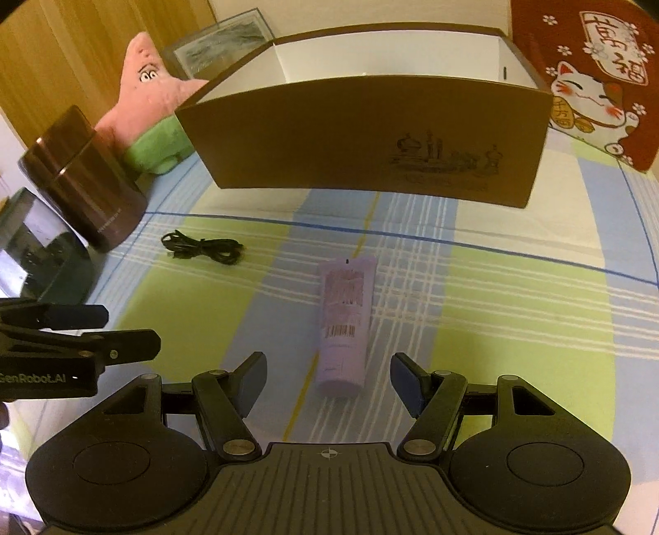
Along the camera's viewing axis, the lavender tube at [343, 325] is nineteen centimetres out.
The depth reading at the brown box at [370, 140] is twenty-three centimetres.
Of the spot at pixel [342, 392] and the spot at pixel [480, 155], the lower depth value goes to the spot at pixel [342, 392].
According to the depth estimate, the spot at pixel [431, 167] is twenty-four centimetres from the camera.
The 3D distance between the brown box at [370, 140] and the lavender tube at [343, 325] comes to fifteen centimetres.
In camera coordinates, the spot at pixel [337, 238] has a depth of twenty-seven centimetres.
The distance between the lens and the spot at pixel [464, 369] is eighteen centimetres.
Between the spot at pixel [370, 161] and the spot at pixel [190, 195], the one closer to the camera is the spot at pixel [370, 161].
